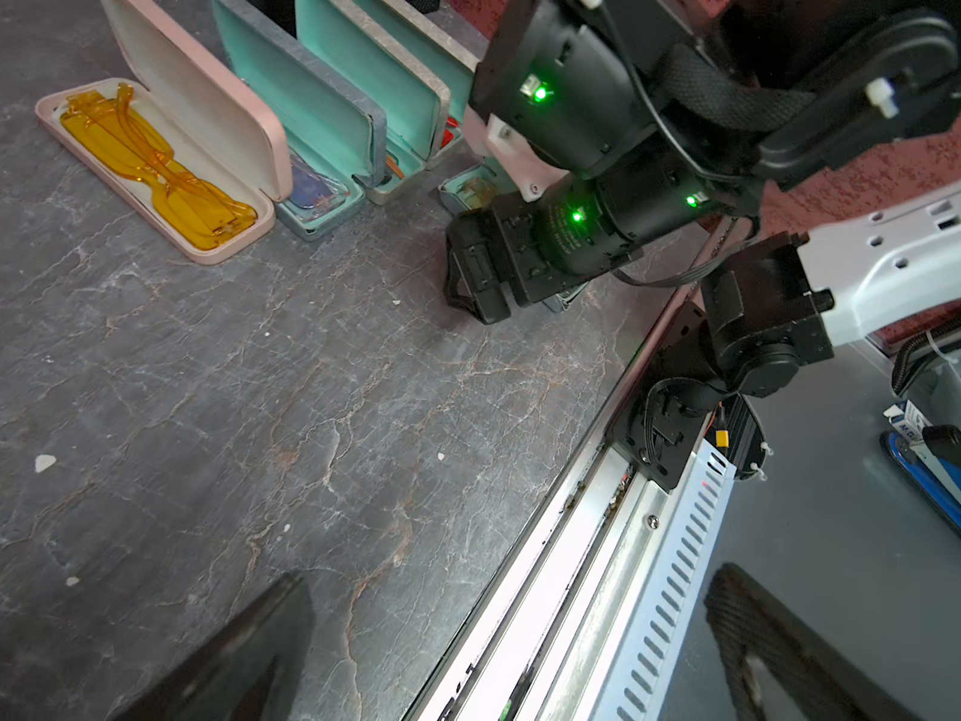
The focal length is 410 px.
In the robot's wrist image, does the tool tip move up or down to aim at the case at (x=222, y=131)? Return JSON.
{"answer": "up"}
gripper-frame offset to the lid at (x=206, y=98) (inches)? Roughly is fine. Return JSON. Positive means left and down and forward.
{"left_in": 9, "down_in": -4, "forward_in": 11}
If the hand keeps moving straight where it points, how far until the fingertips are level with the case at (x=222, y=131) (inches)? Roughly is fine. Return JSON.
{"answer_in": 11}
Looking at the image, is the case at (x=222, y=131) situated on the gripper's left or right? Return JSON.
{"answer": "left"}
